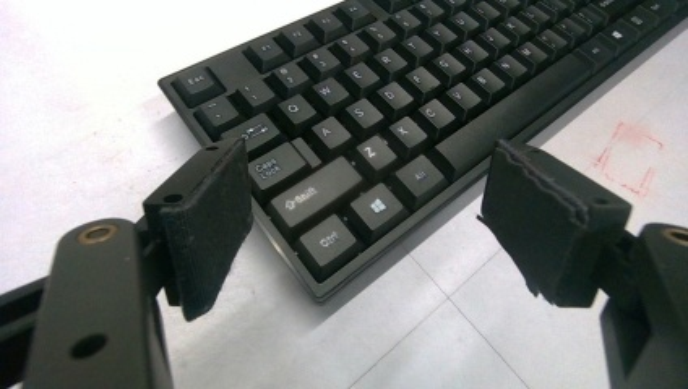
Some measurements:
Operator: Order the spot at (278, 342) and the spot at (680, 154) by distance to the camera: which is closest? Use a full sentence.
Robot: For the spot at (278, 342) versus the spot at (680, 154), closer to the camera is the spot at (278, 342).
Operator: From the camera's point of view, which is nearer: the spot at (98, 47) or the spot at (317, 342)? Use a full sentence.
Robot: Weighing the spot at (98, 47) against the spot at (317, 342) for camera distance, the nearer is the spot at (317, 342).
Operator: the depth at the black keyboard at pixel (382, 104), in cm? Use a full sentence.
Robot: The range from the camera to the black keyboard at pixel (382, 104) is 16.5 centimetres.
Operator: I need to know if the spot at (2, 216) is closer than 7 centimetres to the camera.
Robot: no
Operator: Looking at this photo, what's the depth of the spot at (206, 135), in cm? Use a full sentence.
Robot: Judging by eye, the spot at (206, 135) is 15.3 centimetres from the camera.
Operator: I need the actual distance from the black keyboard at pixel (382, 104) to the spot at (317, 342), not the on-screen one. Report lengths in cm. Use a full sentence.
Robot: distance from the black keyboard at pixel (382, 104) to the spot at (317, 342) is roughly 10.7 centimetres
Operator: Estimate the real-world distance between the spot at (2, 216) and the spot at (278, 342). Report lengths in cm. Use a full sentence.
Robot: Taking depth into account, the spot at (2, 216) and the spot at (278, 342) are 12.6 centimetres apart.
